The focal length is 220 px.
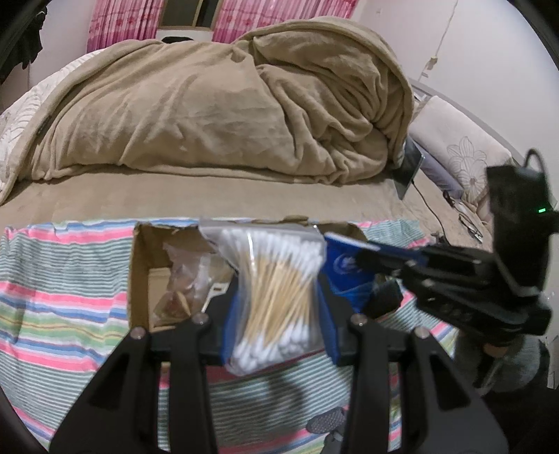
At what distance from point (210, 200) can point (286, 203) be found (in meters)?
0.14

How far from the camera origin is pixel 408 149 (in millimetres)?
634

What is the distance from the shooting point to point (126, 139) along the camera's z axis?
0.899ft

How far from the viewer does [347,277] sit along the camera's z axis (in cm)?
16.3

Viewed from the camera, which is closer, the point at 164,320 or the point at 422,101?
the point at 164,320

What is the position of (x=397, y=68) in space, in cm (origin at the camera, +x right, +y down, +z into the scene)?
(26.3, -34.8, 32.0)

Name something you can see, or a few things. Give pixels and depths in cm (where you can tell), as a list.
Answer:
- tablet (409, 168): 61.0 cm
- small plastic bag (185, 279): 16.5 cm
- open cardboard box (140, 276): 15.9 cm
- striped cloth (59, 307)
- pillow (461, 150)
- heaped tan blanket (217, 112): 32.1 cm

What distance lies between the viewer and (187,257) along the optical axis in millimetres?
178

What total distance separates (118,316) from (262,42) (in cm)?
60.0

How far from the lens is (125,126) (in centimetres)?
26.2

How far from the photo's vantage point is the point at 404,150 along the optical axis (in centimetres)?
65.1

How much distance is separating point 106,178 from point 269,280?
38.0 centimetres

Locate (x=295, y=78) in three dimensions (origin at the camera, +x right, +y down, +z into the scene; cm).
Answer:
(3.6, -30.7, 36.8)

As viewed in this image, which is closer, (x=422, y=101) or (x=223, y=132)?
(x=223, y=132)

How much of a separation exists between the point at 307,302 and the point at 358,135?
463 mm

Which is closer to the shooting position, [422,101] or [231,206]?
[231,206]

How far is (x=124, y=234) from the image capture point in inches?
8.05

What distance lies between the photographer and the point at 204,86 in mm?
309
